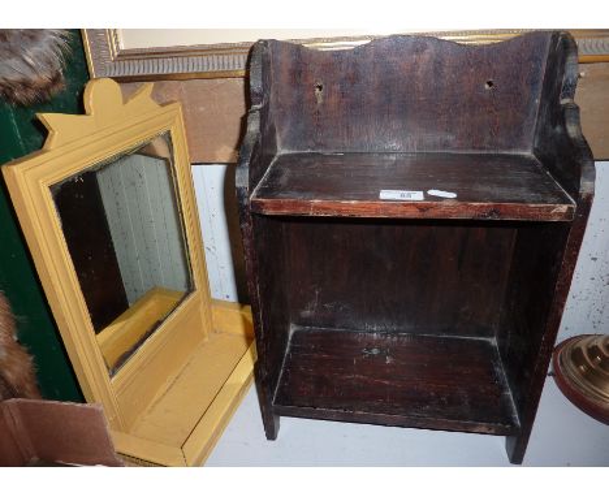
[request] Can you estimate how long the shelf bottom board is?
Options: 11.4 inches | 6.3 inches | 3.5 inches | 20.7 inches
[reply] 11.4 inches
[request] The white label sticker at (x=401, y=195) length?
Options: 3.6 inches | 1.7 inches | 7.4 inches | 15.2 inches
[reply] 1.7 inches
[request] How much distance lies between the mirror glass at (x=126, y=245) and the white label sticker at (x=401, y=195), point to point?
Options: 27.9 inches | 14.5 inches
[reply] 14.5 inches
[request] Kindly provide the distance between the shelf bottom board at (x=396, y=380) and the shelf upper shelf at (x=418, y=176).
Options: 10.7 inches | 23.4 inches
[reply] 10.7 inches
